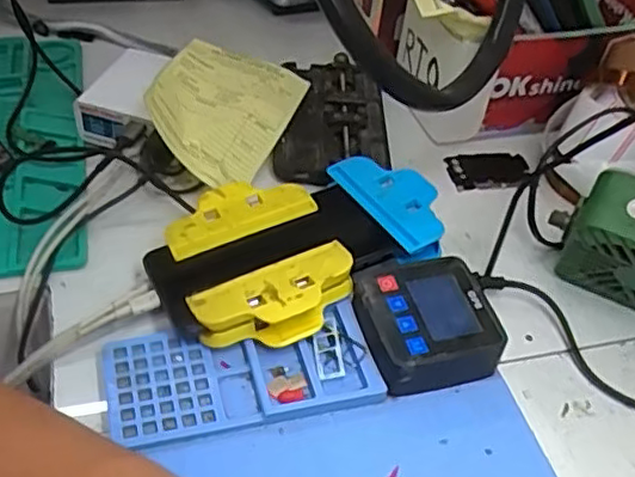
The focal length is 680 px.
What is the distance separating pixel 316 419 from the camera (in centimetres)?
36.6

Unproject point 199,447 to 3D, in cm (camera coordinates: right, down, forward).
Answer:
(-6.2, 11.1, 35.3)

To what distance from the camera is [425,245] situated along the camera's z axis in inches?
16.35

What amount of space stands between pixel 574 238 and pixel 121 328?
10.76 inches

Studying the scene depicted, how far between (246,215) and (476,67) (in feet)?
0.598

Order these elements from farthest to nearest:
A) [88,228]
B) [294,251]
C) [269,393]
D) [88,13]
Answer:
[88,13] > [88,228] > [294,251] > [269,393]

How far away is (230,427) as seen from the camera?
0.356 metres

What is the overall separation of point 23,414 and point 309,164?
0.285m

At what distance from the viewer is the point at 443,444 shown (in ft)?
1.198

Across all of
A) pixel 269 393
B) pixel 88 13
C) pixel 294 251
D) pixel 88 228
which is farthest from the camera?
pixel 88 13

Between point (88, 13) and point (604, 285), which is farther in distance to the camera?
point (88, 13)

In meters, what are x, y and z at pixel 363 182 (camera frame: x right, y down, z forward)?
(0.030, -0.038, 0.464)

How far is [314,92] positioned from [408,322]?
0.259 metres

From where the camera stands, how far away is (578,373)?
1.376ft

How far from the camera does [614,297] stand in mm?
448

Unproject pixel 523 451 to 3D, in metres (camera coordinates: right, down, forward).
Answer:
(0.109, 0.113, 0.369)

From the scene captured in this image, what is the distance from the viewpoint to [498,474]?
360 mm

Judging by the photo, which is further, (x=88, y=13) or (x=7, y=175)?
(x=88, y=13)

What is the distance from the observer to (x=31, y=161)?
506 mm

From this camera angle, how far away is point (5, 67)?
602mm

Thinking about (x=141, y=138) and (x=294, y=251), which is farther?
(x=141, y=138)

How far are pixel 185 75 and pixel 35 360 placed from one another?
25.6 centimetres

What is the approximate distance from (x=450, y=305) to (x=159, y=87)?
0.845 feet
